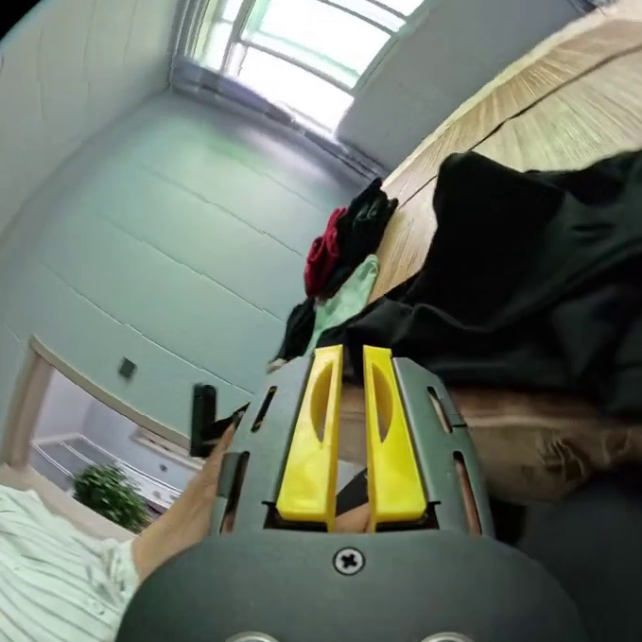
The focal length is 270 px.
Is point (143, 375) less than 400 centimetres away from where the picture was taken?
yes
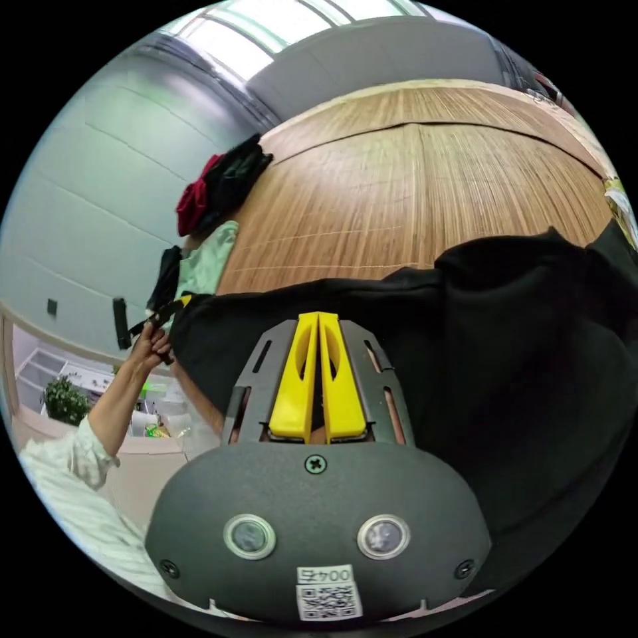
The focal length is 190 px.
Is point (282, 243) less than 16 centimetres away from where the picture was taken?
no
